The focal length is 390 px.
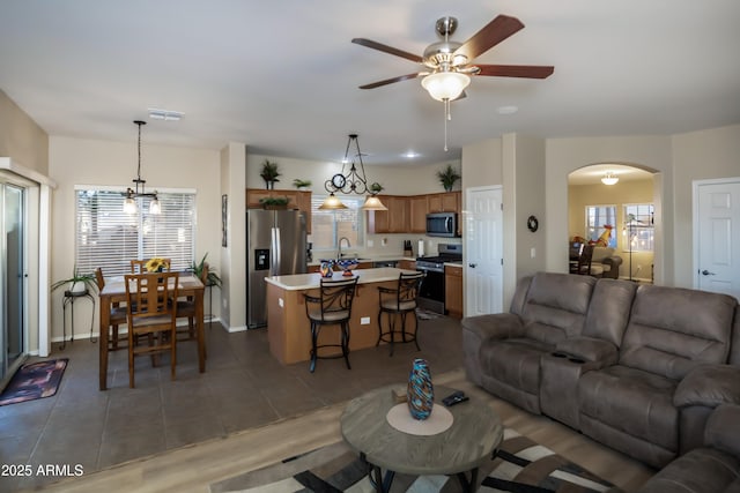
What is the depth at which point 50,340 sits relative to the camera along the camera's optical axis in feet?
15.4

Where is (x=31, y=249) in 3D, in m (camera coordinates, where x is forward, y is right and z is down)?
(4.50, -3.90, 0.04)

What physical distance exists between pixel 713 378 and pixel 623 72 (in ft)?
7.57

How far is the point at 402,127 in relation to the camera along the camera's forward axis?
15.7 feet

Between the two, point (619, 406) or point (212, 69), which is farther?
point (212, 69)

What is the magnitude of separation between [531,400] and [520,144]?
132 inches

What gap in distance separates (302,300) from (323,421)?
1.60 metres

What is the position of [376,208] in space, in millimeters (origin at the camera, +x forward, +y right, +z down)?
(4961, 81, -485)

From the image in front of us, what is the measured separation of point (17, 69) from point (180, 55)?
140 cm

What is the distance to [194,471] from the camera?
8.00 feet

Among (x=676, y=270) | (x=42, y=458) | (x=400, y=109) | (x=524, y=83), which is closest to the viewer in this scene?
(x=42, y=458)

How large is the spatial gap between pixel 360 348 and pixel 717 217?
15.8 feet

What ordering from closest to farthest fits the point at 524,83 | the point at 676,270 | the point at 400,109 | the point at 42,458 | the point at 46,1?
the point at 46,1 → the point at 42,458 → the point at 524,83 → the point at 400,109 → the point at 676,270

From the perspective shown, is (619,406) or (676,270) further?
(676,270)

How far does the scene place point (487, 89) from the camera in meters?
3.45

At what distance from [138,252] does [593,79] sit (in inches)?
235

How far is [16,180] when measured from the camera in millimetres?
4008

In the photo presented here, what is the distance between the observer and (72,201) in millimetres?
5242

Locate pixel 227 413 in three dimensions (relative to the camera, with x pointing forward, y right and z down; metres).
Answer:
(3.17, -1.16, 1.36)

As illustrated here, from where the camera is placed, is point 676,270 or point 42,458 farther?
point 676,270

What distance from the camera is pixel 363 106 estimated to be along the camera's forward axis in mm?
3918

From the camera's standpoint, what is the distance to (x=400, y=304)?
4688 mm

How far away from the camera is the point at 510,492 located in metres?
2.20
